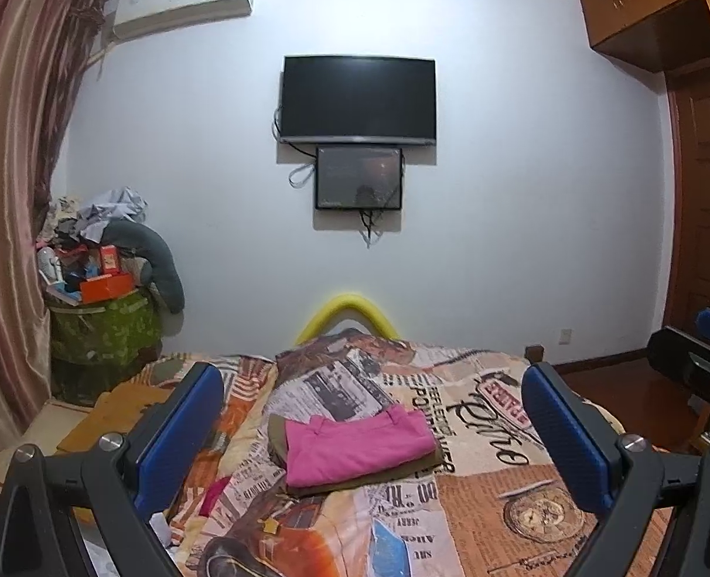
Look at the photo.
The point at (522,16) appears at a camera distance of 4.7 feet.
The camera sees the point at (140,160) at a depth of 5.1 feet.
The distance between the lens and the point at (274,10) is 4.7 feet.
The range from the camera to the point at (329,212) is 5.5 feet.
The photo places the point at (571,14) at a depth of 4.7 feet.
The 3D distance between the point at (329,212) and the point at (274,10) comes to 3.7 feet.
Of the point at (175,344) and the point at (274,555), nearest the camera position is the point at (274,555).
